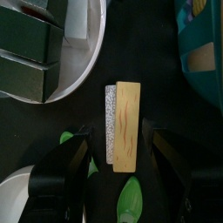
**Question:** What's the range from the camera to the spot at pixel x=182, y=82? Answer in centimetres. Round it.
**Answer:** about 19 centimetres

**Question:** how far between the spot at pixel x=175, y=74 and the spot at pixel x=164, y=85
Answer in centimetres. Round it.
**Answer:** about 2 centimetres

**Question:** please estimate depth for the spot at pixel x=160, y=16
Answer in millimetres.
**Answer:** about 184 millimetres

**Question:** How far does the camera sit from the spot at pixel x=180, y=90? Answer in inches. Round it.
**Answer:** about 8 inches

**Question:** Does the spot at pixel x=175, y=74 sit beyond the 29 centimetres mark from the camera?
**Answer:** no

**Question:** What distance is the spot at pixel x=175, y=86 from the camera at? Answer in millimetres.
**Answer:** about 193 millimetres

